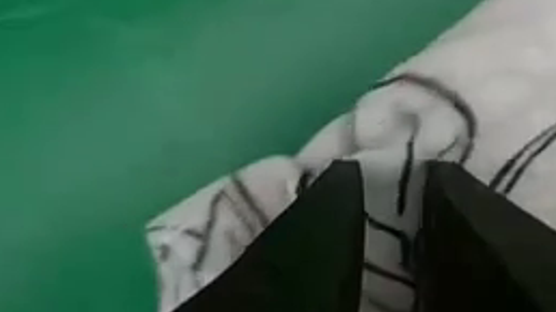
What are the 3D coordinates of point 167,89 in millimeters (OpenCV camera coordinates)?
(-19, -12, 119)

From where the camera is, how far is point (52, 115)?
0.120 metres

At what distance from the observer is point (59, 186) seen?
120mm

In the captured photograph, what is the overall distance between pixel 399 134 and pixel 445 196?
0.060 ft

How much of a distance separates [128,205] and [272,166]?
25mm

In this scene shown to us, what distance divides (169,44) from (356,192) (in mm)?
45

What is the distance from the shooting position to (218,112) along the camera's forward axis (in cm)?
11.8

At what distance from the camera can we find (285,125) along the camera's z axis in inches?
4.62

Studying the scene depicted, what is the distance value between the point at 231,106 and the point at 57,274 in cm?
4.0

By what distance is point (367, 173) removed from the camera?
0.351 ft

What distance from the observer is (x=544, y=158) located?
4.07 inches

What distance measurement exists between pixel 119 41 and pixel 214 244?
0.124 ft

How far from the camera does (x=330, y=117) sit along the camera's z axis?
4.58 inches

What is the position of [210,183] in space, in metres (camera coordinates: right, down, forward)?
(-0.011, 0.004, 0.118)

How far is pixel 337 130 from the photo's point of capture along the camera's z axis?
0.367 ft

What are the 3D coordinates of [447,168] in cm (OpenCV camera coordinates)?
(2.4, 0.2, 10.0)

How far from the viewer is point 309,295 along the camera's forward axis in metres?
0.066

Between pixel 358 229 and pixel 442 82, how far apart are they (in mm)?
31
